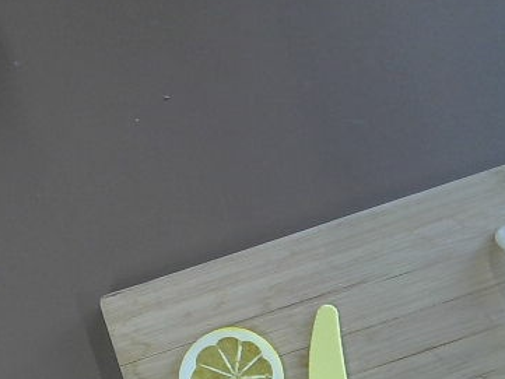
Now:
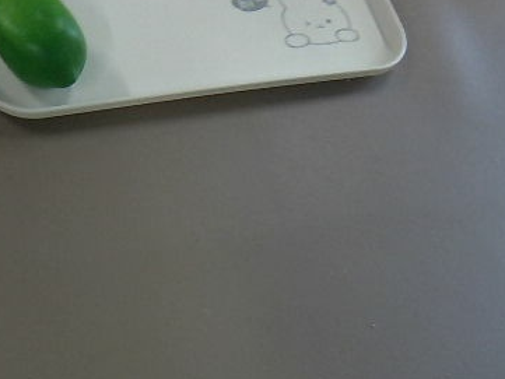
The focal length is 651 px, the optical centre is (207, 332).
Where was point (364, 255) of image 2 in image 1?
out of view
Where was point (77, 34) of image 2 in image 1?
out of view
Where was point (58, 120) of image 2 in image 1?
out of view
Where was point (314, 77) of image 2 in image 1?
out of view
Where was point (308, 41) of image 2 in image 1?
out of view
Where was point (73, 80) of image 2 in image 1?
out of view
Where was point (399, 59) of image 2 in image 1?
out of view
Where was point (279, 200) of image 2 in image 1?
out of view
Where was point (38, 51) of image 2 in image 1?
out of view
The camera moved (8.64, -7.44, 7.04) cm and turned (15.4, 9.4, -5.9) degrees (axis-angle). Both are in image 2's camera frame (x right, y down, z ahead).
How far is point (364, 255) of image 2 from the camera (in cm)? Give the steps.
Match in image 1: out of view, so can't triangulate
Estimated depth: about 42.0 cm
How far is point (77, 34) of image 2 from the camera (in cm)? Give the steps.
Match in image 1: out of view, so can't triangulate
Estimated depth: about 38.6 cm
